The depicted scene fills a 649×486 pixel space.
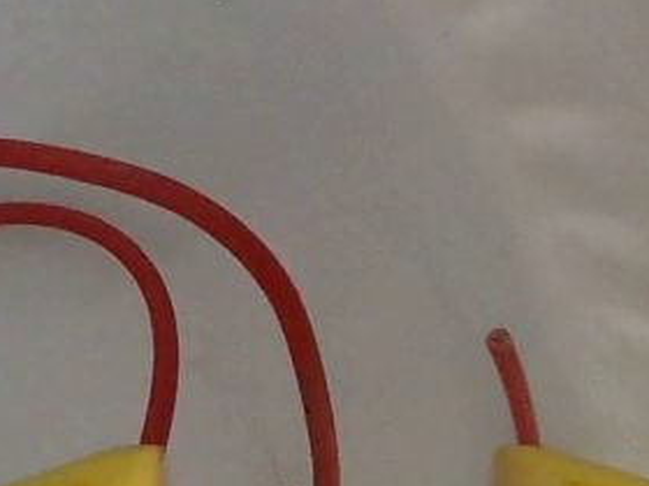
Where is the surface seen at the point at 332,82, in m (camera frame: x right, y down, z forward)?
(0.001, -0.023, 0.129)

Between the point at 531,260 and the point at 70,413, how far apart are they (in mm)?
70

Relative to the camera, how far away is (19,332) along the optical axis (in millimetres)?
133

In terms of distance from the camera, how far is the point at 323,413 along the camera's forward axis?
0.448 feet

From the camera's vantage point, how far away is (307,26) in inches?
5.04

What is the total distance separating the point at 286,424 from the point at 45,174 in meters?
0.050

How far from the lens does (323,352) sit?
13.5 cm

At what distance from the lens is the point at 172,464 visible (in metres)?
0.137

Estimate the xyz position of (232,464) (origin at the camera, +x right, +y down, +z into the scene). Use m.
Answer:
(-0.013, 0.032, 0.137)

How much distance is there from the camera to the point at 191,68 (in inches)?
5.05

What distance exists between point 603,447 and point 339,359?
4.1 cm

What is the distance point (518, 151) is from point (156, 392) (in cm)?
6.2

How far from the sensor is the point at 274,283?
0.437ft

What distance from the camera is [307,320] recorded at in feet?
0.441
